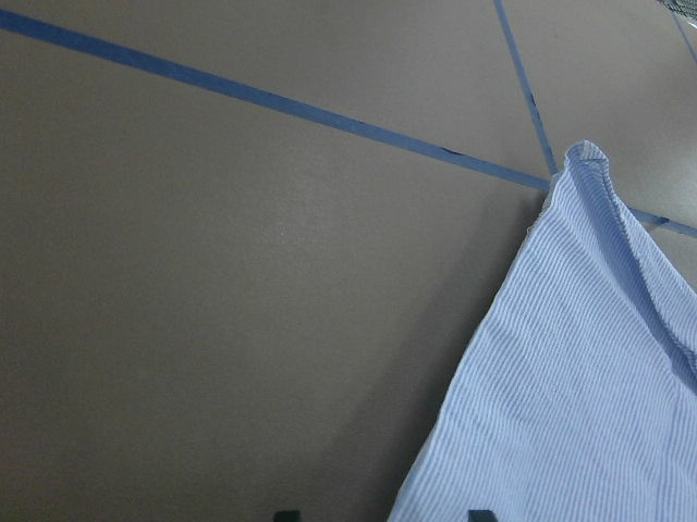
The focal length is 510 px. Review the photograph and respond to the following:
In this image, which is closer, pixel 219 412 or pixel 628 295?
pixel 219 412

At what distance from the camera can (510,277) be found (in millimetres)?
256

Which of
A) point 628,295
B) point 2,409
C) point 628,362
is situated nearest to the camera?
point 2,409

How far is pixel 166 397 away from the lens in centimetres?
16.4

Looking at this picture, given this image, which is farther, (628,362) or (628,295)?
(628,295)

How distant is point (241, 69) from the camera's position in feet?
0.788

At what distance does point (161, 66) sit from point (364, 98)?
0.105 m

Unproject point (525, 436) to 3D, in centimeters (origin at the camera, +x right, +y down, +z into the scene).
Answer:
(7.8, 7.7, 22.5)

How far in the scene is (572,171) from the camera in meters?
0.312

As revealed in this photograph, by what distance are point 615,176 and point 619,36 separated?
24.6 cm

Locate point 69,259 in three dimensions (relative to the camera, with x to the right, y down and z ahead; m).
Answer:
(-0.093, -0.002, 0.168)

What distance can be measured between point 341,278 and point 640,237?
20.9 centimetres

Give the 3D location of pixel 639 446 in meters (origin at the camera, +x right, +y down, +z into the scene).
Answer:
(0.149, 0.094, 0.259)

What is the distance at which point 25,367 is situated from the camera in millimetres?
149

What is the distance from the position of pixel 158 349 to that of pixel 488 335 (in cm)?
14.2

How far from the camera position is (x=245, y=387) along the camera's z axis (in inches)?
7.04

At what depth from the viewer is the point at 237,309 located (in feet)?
0.622

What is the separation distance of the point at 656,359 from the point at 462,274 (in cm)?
13.8

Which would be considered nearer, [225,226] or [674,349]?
[225,226]

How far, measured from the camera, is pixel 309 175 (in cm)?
23.2

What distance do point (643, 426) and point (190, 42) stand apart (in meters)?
0.298

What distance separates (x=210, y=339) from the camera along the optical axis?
0.180 meters

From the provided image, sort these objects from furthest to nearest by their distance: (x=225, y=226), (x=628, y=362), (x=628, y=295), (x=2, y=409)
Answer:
1. (x=628, y=295)
2. (x=628, y=362)
3. (x=225, y=226)
4. (x=2, y=409)
